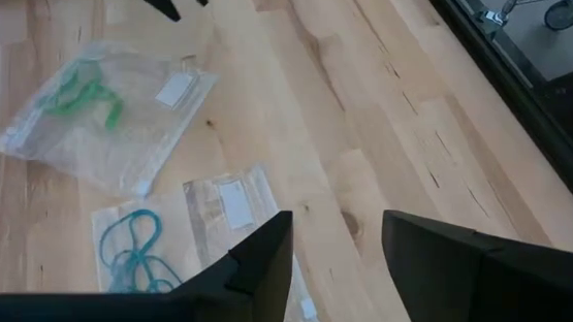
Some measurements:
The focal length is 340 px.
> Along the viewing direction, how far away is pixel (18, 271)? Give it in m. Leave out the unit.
0.282
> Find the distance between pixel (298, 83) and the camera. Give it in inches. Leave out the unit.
14.7
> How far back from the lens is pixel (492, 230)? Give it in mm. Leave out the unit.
296
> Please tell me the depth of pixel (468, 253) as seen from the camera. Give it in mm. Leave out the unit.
64
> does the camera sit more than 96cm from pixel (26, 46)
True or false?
False
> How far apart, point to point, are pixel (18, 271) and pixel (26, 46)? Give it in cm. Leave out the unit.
25.8
